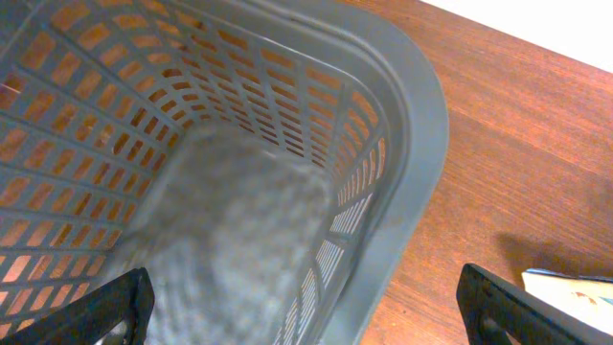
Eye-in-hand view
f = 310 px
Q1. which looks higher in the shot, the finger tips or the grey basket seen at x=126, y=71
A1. The grey basket seen at x=126, y=71.

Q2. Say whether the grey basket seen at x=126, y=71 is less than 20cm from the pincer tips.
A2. No.

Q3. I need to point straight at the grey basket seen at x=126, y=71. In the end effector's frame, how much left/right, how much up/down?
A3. Left 17.9cm, up 2.9cm.

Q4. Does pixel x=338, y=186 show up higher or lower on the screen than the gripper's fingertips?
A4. Higher.

